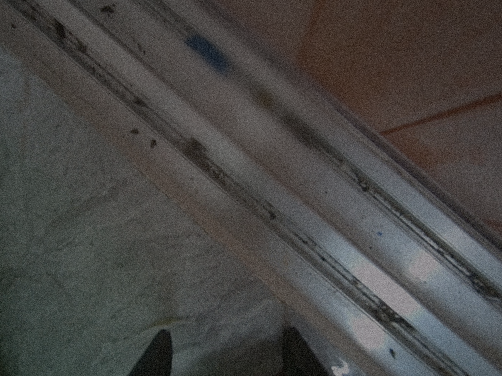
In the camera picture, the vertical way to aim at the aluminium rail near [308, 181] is up.
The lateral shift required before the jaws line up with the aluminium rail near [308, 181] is 4.7cm to the right.
